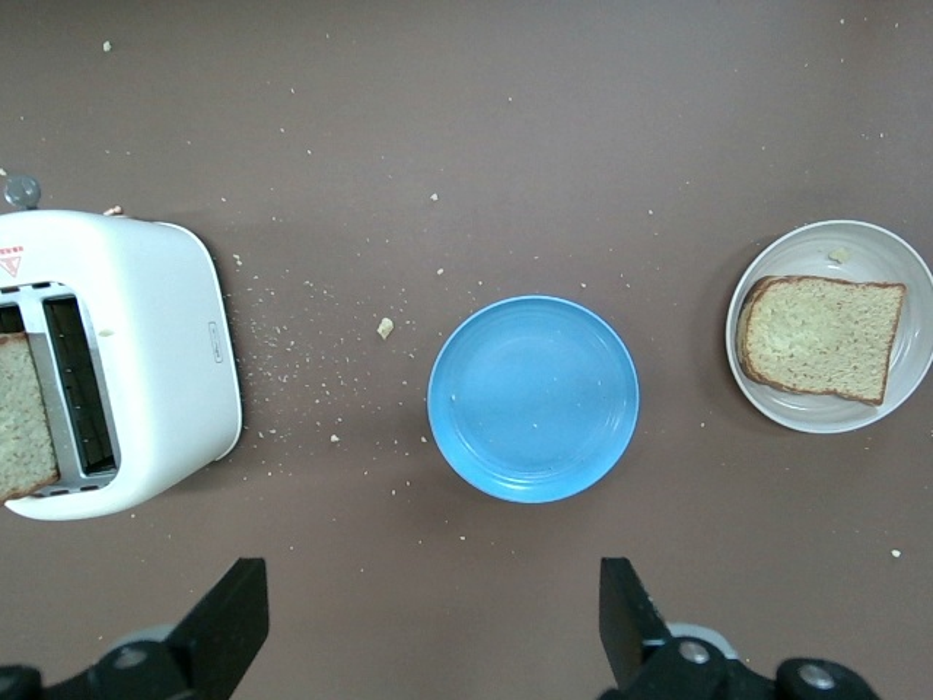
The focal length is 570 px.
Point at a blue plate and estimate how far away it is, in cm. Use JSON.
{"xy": [532, 390], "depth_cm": 54.5}
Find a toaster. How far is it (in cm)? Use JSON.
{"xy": [114, 299], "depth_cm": 38.5}
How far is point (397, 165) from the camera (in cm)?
52.5
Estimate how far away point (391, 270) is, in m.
0.538
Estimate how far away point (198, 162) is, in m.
0.527
